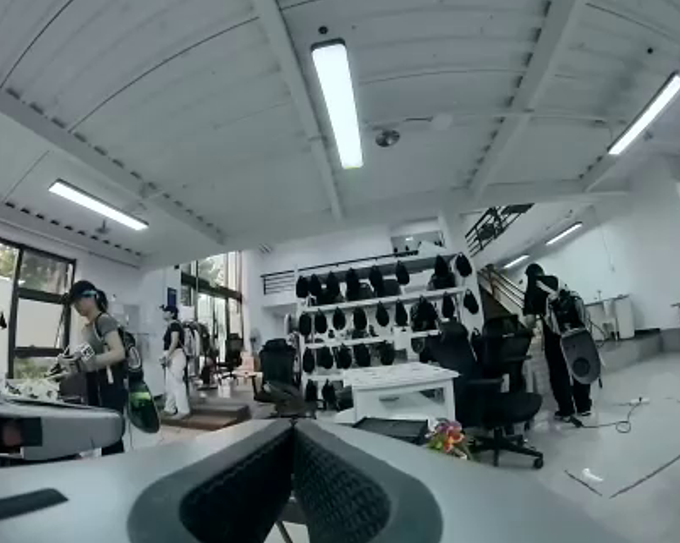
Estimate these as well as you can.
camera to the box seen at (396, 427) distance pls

about 0.81 m

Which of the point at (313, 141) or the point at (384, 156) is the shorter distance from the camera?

the point at (313, 141)

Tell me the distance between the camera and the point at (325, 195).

about 3.42 m

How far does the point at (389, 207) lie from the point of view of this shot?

about 3.70 m

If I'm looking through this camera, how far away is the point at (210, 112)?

about 1.79 m

